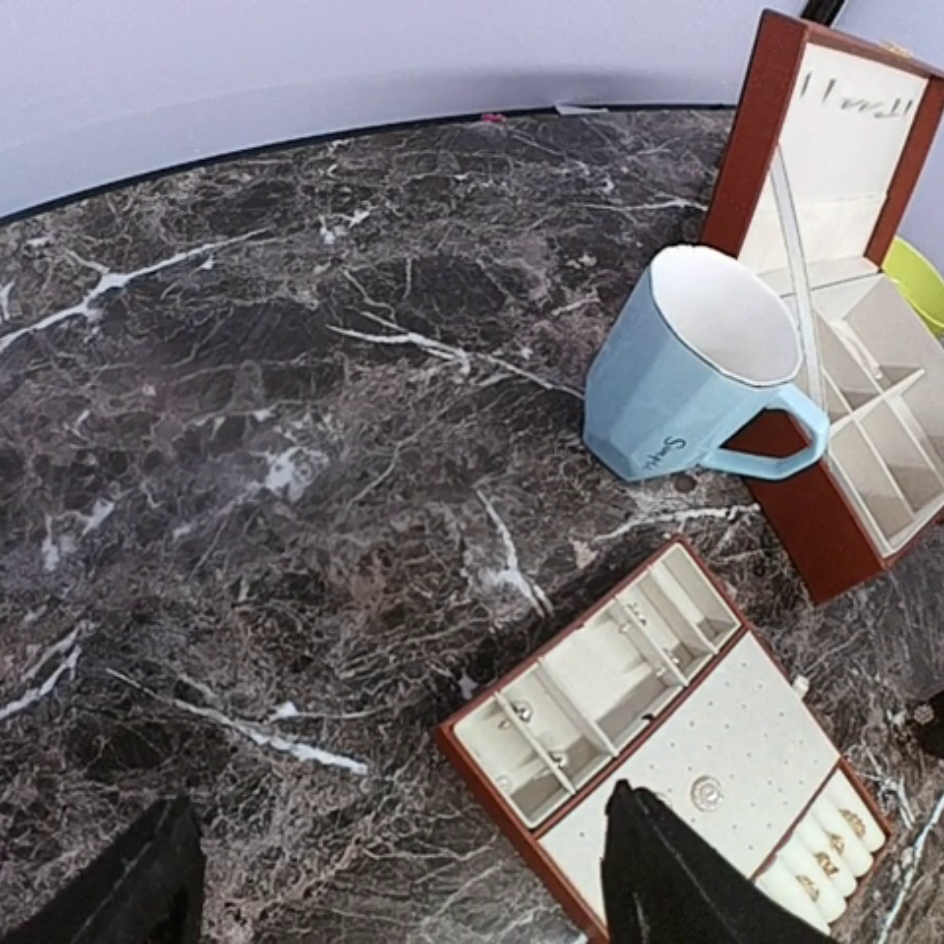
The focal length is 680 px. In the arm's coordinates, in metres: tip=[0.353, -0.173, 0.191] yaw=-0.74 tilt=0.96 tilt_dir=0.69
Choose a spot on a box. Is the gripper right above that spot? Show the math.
Box: pixel (848, 109)
Going straight down, the gripper lands at: (319, 832)
Error right in the picture ≈ 0.282 m
Error up in the picture ≈ 0.338 m
Picture right, in the arm's axes = (cos(yaw), sin(yaw)) = (cos(-0.74), sin(-0.74)) = (0.738, -0.674)
Picture up, in the arm's axes = (-sin(yaw), cos(yaw)) = (0.674, 0.738)
Move = error right * picture right + error up * picture up = 0.282 * (0.738, -0.674) + 0.338 * (0.674, 0.738) = (0.436, 0.059) m
Target = tip + move = (0.353, -0.173) + (0.436, 0.059) = (0.789, -0.114) m
Distance to move = sqrt(0.436^2 + 0.059^2) = 0.440 m
Lined up (within 0.02 m)? 0.440 >= 0.02, so no
